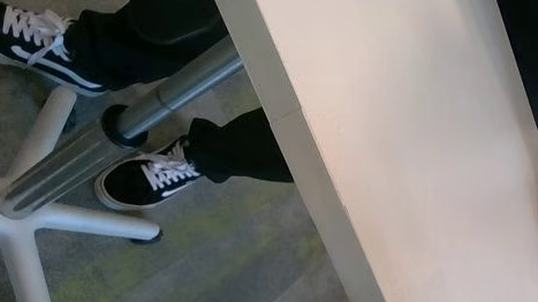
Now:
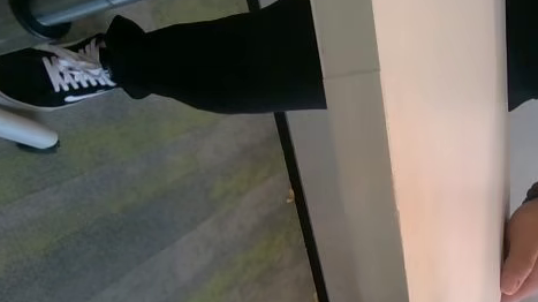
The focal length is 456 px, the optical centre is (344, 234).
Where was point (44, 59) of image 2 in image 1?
[142, 166]
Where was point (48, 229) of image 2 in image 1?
out of view
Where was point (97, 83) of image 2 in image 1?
[185, 176]
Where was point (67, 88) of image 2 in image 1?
[162, 185]
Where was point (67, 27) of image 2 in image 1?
[145, 135]
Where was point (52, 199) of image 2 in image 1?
[163, 281]
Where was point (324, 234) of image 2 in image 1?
hidden
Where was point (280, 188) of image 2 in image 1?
hidden
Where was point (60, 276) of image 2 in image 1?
out of view
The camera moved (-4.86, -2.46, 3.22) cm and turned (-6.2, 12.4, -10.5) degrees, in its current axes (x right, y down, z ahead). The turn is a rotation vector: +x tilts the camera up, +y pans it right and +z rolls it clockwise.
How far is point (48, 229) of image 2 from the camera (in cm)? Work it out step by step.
Match in image 1: out of view, so can't triangulate
Depth ≈ 81.6 cm
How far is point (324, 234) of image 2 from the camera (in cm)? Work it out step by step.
Match in image 1: hidden, so can't triangulate
Depth ≈ 163.9 cm
